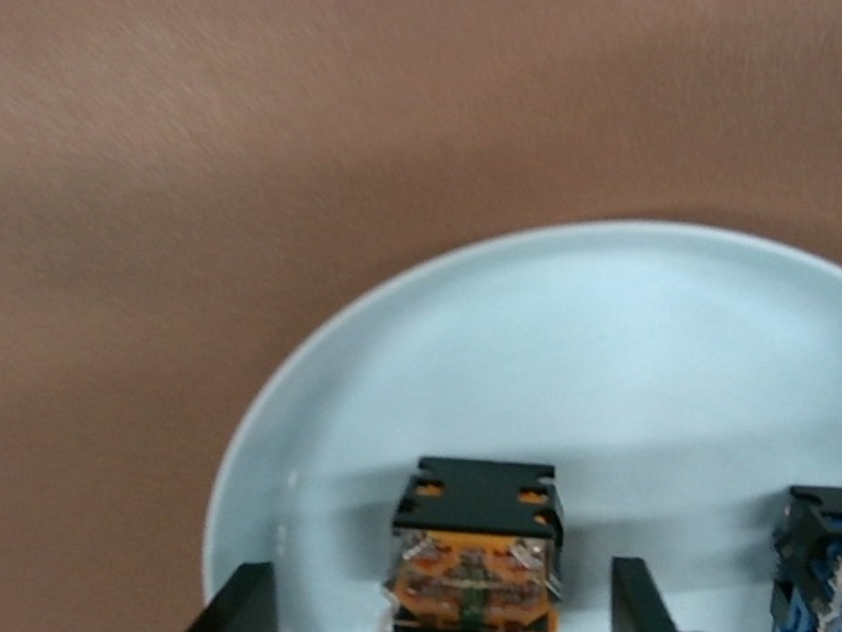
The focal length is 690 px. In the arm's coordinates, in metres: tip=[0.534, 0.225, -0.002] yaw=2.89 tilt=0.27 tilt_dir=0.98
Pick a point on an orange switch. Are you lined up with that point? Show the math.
Orange switch: pixel (473, 576)
Spot straight below the gripper: (447, 585)
Error right in the picture: about 0.009 m
Error up in the picture: about 0.021 m
Picture right, in the arm's axes = (cos(yaw), sin(yaw)) = (cos(2.89), sin(2.89)) = (-0.969, 0.249)
Picture up, in the arm's axes = (-sin(yaw), cos(yaw)) = (-0.249, -0.969)
Move = error right * picture right + error up * picture up = 0.009 * (-0.969, 0.249) + 0.021 * (-0.249, -0.969) = (-0.014, -0.018) m
New position = tip + move = (0.534, 0.225) + (-0.014, -0.018) = (0.520, 0.207) m
Length of the move = sqrt((-0.014)^2 + (-0.018)^2) = 0.023 m
Lined up (within 0.02 m)? 0.023 >= 0.02, so no
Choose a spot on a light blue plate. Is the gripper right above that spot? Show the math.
Light blue plate: pixel (627, 354)
Spot straight below the gripper: (447, 585)
Error right in the picture: about 0.040 m
Error up in the picture: about 0.059 m
Picture right, in the arm's axes = (cos(yaw), sin(yaw)) = (cos(2.89), sin(2.89)) = (-0.969, 0.249)
Picture up, in the arm's axes = (-sin(yaw), cos(yaw)) = (-0.249, -0.969)
Move = error right * picture right + error up * picture up = 0.040 * (-0.969, 0.249) + 0.059 * (-0.249, -0.969) = (-0.053, -0.047) m
New position = tip + move = (0.534, 0.225) + (-0.053, -0.047) = (0.481, 0.178) m
Length of the move = sqrt((-0.053)^2 + (-0.047)^2) = 0.071 m
Lined up (within 0.02 m)? 0.071 >= 0.02, so no
